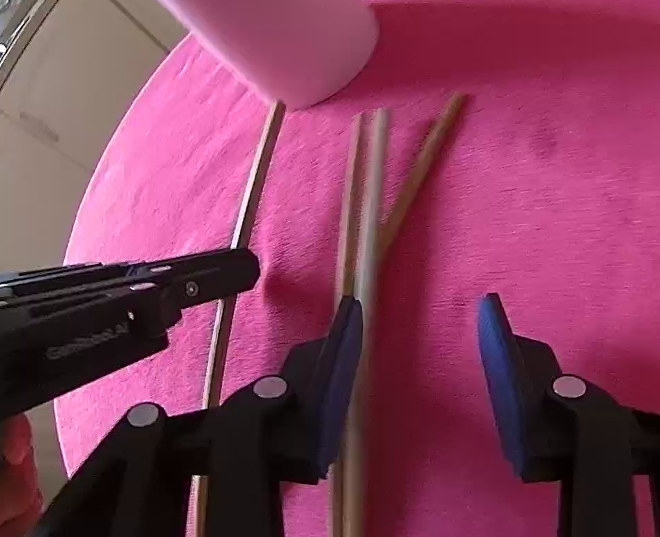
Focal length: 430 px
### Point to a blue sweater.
no blue sweater in view

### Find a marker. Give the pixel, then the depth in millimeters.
no marker in view

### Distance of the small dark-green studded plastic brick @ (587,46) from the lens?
not in view

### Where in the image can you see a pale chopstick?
(375,200)

